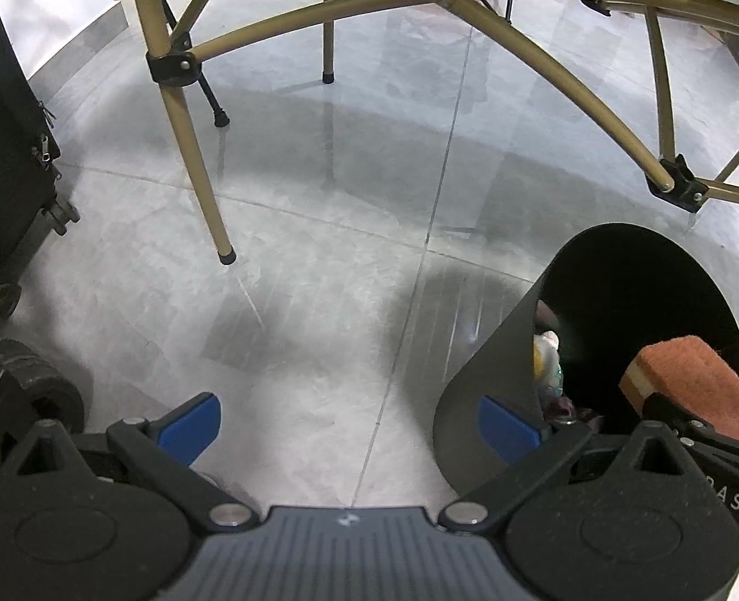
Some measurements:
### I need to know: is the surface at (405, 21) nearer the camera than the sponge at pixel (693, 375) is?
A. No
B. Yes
A.

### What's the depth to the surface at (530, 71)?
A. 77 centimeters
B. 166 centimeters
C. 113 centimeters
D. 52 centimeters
A.

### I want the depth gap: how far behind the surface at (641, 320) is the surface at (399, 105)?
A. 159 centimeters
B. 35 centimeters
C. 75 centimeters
B.

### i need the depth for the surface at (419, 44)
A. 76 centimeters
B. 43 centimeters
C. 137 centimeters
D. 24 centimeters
A.

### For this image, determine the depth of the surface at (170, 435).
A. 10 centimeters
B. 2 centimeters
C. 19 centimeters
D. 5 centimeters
A.

